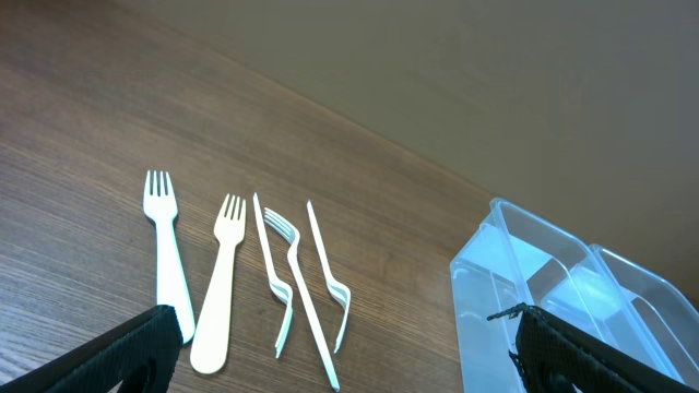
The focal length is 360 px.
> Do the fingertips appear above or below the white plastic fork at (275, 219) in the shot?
In the shot, the fingertips are below the white plastic fork at (275, 219).
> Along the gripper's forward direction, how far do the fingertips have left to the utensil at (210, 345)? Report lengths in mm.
The utensil at (210, 345): 96 mm.
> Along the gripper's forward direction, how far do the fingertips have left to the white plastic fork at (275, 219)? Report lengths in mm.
The white plastic fork at (275, 219): 233 mm.
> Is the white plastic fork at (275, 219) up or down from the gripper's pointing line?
Move down.
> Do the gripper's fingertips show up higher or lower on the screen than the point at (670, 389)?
The gripper's fingertips are higher in the camera image.
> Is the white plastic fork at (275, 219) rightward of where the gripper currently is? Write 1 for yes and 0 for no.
0
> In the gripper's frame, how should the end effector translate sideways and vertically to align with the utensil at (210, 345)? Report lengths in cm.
You'd move 9 cm to the left and 12 cm down.
